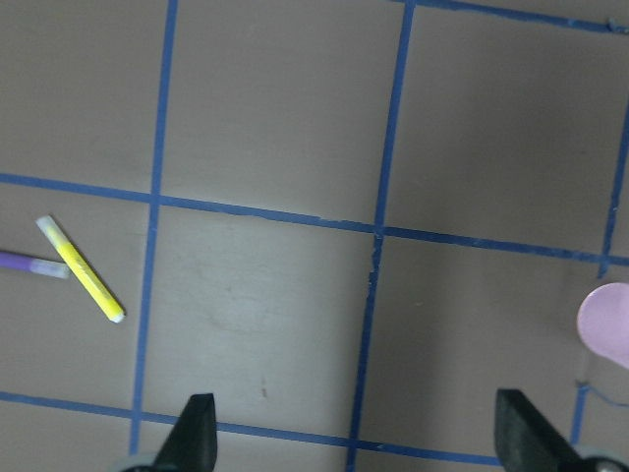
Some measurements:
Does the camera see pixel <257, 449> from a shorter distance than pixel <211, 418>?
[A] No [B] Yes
A

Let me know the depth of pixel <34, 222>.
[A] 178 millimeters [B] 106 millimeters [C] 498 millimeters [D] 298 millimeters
C

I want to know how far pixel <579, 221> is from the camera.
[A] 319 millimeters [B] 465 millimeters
B

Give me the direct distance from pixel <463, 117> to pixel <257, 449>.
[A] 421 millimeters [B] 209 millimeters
A

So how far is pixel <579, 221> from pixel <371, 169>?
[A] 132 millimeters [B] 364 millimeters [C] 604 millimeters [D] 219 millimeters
D

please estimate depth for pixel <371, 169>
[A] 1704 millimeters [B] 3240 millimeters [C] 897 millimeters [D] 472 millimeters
D

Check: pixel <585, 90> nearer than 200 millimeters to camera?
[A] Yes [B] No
B

